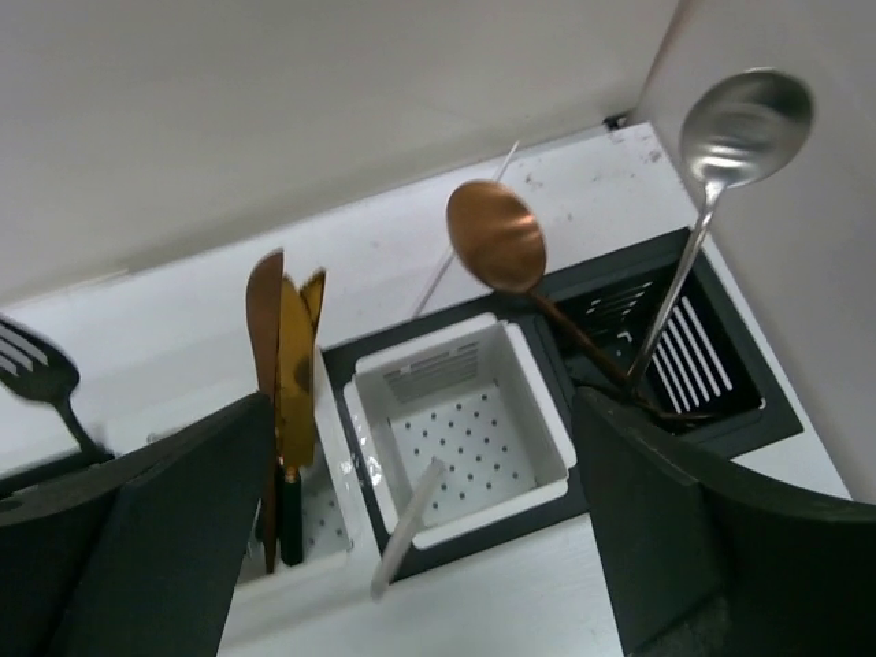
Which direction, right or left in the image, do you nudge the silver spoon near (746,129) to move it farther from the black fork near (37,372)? right
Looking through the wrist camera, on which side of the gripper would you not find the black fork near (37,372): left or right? right
